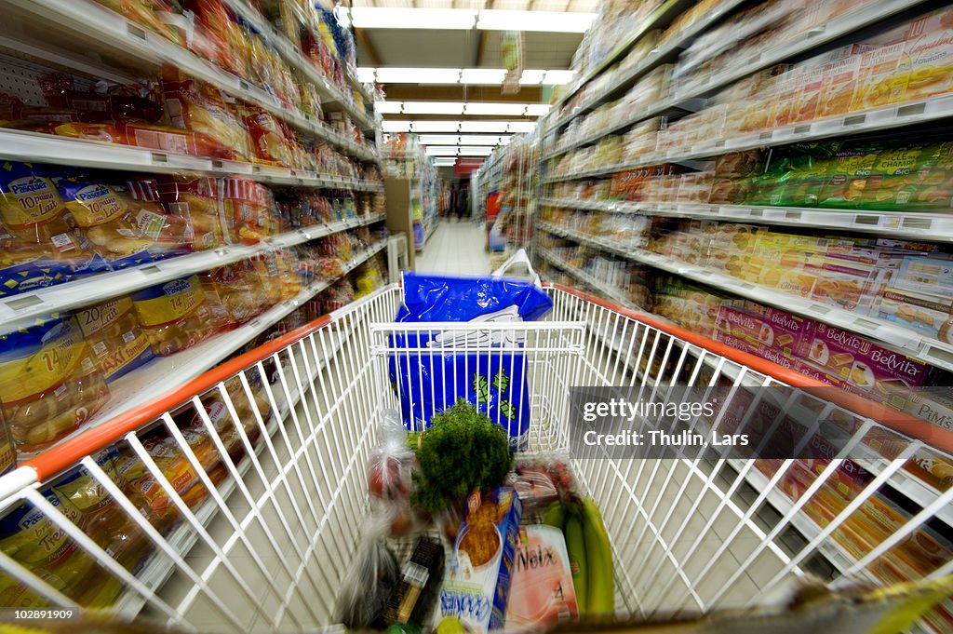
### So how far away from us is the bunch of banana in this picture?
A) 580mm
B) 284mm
A

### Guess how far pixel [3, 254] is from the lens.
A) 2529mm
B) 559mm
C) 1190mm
B

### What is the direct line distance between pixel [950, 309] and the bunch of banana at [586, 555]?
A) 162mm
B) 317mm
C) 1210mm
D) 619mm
D

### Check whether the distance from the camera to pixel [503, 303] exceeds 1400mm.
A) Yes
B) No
B

